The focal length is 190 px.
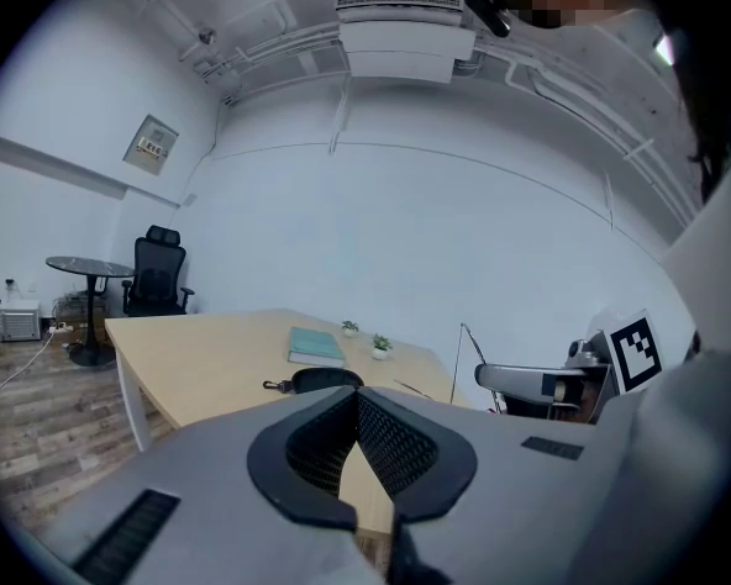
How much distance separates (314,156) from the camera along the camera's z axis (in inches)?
51.74

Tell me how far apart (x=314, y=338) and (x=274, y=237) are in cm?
105.9

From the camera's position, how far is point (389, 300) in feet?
3.885

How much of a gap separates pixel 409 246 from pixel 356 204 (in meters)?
0.479

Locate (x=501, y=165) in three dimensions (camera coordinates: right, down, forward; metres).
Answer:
(1.051, -0.963, 1.090)

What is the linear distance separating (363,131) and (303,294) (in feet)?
4.667

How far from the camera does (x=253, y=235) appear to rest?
1374 mm

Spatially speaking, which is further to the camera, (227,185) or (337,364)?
(227,185)

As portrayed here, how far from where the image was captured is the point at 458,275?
3.681 ft

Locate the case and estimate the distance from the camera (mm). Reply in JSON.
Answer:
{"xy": [326, 379], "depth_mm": 399}

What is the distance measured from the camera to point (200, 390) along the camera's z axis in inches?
9.49

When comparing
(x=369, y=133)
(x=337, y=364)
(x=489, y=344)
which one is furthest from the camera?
(x=369, y=133)

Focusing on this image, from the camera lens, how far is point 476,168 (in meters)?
1.120

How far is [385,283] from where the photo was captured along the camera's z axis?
1.190 m

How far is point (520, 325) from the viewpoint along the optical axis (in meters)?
1.046

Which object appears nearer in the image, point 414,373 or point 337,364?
point 337,364

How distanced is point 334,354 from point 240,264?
1.353 metres

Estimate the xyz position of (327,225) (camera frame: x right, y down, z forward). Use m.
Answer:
(-0.266, -0.482, 1.267)
